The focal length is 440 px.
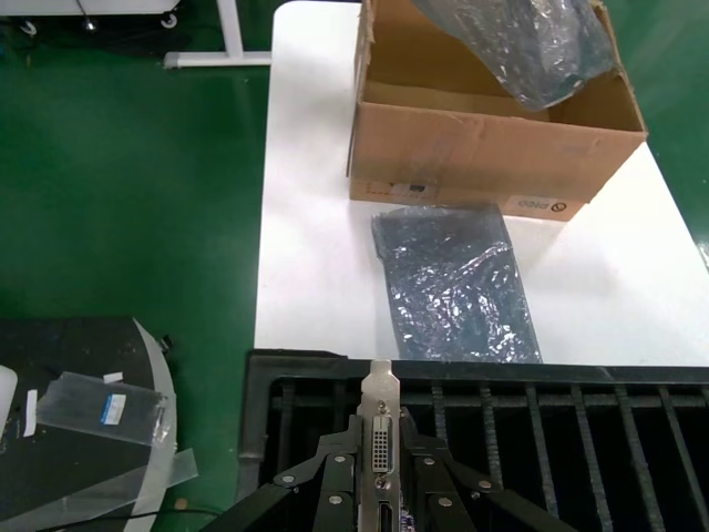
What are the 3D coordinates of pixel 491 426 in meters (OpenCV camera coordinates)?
(0.105, 0.123, 0.337)

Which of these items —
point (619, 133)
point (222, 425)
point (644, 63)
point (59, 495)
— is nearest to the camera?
point (619, 133)

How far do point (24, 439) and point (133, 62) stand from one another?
139.6 centimetres

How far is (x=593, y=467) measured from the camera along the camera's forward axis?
33.3cm

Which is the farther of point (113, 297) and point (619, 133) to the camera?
point (113, 297)

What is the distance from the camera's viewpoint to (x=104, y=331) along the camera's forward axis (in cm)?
90.4

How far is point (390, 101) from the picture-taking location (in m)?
0.683

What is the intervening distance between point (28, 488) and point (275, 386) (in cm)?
74.0

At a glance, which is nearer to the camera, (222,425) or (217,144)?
(222,425)

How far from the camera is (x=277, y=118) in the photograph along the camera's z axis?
643 millimetres

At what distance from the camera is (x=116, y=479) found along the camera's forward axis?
2.561 feet

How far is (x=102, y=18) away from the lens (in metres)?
1.714

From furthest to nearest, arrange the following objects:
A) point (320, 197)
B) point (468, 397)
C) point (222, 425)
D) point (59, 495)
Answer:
point (222, 425)
point (59, 495)
point (320, 197)
point (468, 397)

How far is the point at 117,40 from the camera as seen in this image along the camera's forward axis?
5.469ft

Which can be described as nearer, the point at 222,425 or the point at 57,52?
the point at 222,425

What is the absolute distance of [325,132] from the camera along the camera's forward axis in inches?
25.19

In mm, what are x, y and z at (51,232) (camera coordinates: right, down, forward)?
(-902, -109, 1269)

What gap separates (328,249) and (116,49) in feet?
5.358

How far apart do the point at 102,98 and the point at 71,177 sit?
14.33 inches

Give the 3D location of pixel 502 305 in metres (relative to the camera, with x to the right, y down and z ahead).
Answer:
(0.171, 0.043, 0.509)

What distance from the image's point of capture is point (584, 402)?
0.359m

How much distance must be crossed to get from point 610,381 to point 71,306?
1278 mm

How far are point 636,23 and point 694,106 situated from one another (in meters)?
0.568
